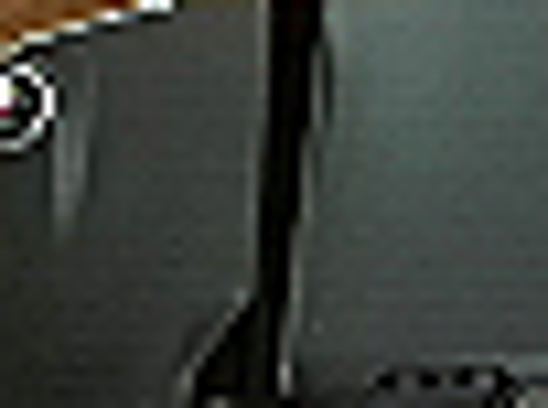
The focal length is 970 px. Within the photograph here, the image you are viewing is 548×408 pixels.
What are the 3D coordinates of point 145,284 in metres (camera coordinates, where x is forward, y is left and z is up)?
(0.555, 0.065, -0.042)

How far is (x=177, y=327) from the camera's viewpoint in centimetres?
53.7

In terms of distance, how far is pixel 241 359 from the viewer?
0.514 m

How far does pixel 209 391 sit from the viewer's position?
1.691 ft

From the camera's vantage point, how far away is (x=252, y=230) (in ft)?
1.716

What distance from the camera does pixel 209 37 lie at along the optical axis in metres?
0.565

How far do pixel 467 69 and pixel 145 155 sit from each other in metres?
0.190

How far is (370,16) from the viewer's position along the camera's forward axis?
537 mm

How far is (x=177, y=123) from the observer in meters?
0.565

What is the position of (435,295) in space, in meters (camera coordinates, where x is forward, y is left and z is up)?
(0.477, -0.079, -0.045)

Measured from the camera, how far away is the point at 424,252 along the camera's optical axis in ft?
1.600

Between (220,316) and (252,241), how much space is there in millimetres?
41

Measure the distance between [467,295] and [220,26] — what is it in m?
0.213

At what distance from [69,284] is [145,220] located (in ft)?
0.192

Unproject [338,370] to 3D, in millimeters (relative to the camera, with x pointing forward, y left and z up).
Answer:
(497, -33, -83)

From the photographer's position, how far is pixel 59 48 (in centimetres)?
62.5
